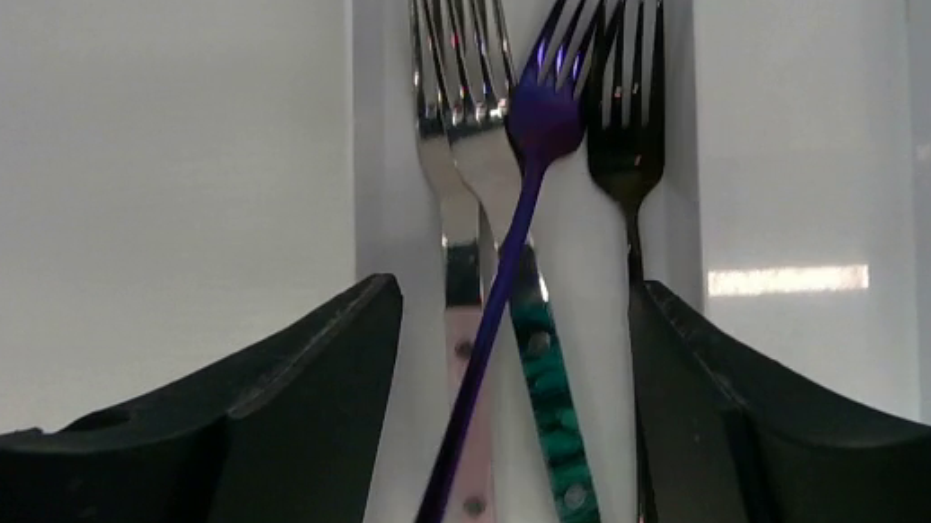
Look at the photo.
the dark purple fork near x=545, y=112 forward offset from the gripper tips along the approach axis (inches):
2.7
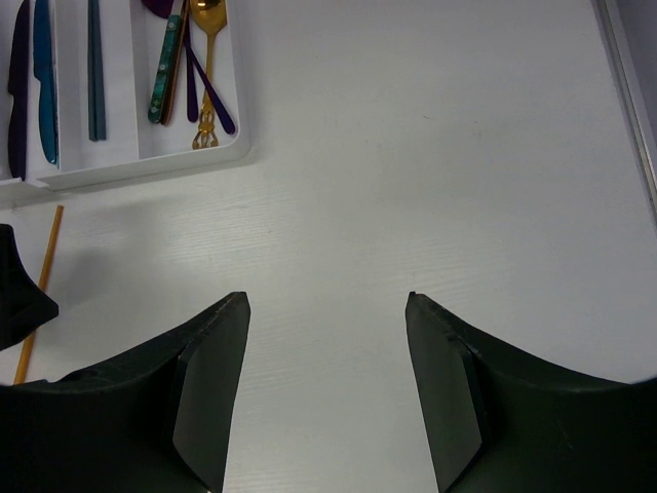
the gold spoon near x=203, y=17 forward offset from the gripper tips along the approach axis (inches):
14.3
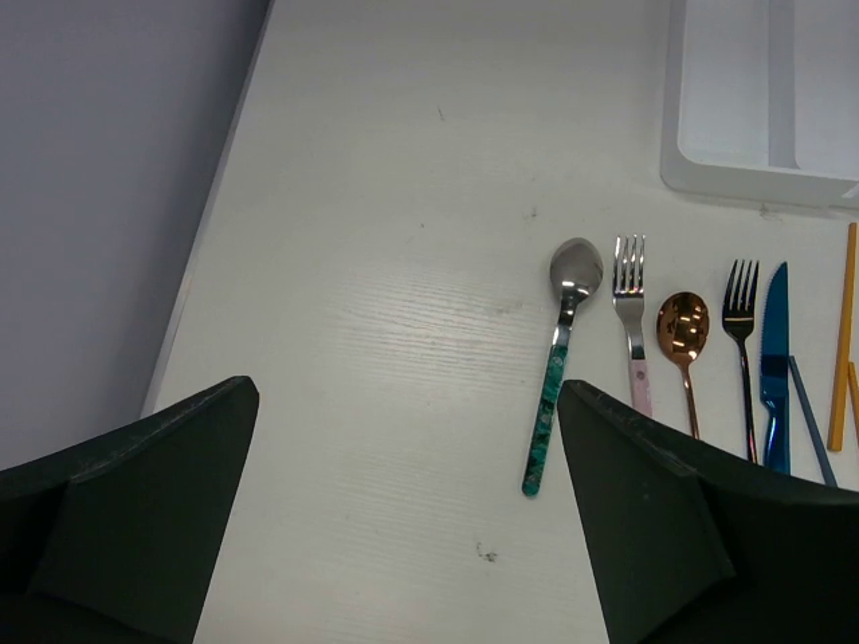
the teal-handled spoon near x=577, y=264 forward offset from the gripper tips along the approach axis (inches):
8.8
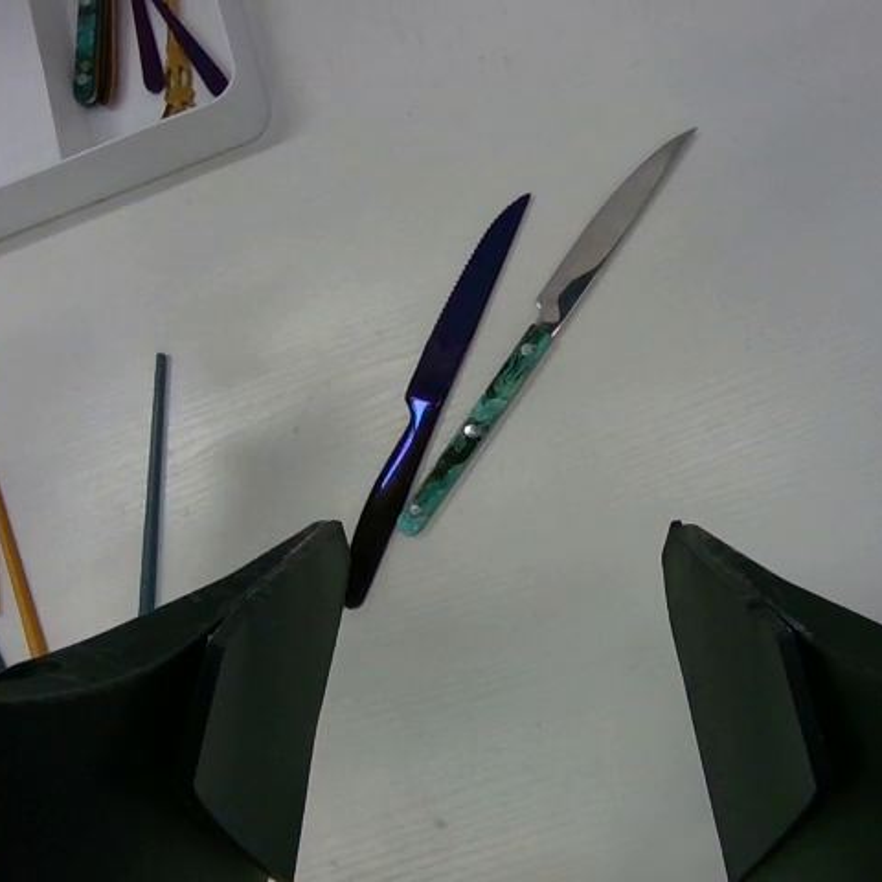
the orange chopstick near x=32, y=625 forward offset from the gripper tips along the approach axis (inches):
3.3
